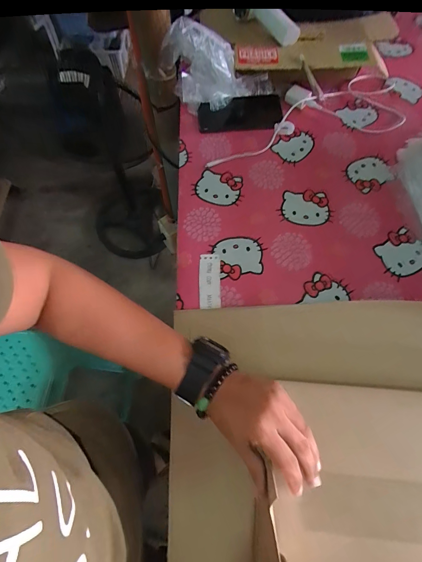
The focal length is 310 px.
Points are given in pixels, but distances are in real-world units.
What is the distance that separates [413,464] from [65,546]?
310 millimetres

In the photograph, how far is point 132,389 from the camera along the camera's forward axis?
1.177m

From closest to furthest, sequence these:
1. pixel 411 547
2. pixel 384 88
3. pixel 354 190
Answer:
pixel 411 547
pixel 354 190
pixel 384 88

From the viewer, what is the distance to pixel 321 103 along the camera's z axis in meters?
0.606

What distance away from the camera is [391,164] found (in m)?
0.550

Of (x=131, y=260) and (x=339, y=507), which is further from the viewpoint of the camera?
(x=131, y=260)

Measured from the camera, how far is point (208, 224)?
1.662ft

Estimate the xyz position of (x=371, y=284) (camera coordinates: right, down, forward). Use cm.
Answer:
(23.7, 0.5, 45.1)

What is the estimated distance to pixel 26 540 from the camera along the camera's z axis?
5.94 inches

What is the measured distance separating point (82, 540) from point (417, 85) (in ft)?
2.948

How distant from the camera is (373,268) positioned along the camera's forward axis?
46.5 cm

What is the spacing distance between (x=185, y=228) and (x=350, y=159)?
333mm

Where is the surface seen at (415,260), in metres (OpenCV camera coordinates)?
(0.315, -0.032, 0.471)

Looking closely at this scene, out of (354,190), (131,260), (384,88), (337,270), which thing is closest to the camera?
(337,270)

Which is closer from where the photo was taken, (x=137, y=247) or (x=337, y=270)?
(x=337, y=270)

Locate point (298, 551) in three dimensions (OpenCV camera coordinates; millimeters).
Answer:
(78, 240, 272)

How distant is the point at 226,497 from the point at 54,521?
24.5cm

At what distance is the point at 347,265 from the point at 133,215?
116.9 cm

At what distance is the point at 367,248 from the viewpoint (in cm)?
48.1

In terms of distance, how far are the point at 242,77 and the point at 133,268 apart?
38.52 inches

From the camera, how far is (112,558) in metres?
0.246

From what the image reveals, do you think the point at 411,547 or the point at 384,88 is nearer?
the point at 411,547

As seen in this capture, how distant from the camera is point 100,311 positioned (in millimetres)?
299
